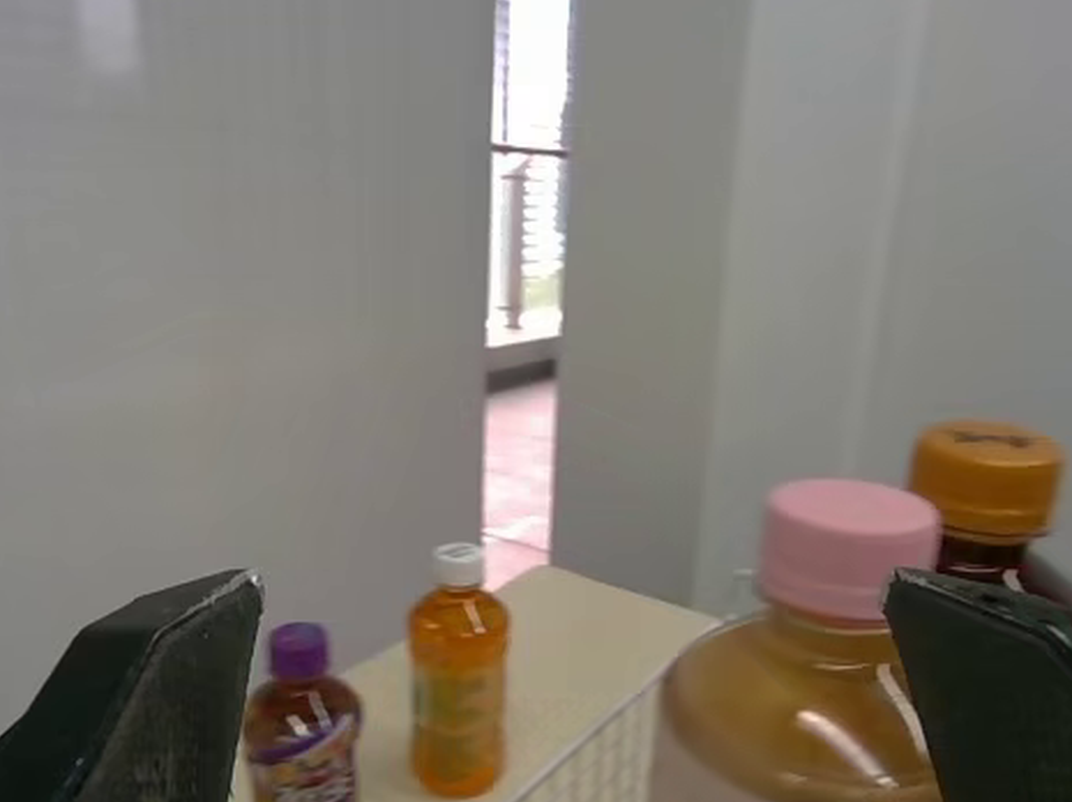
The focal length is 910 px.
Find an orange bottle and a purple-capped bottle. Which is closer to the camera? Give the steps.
Orange bottle: at (455, 694), depth ≈ 53.3 cm
Purple-capped bottle: at (303, 768), depth ≈ 43.2 cm
Comparison: 43.2 < 53.3
Closer: purple-capped bottle
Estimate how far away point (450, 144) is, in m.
0.815
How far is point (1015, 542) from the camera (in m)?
0.183
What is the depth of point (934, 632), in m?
0.092
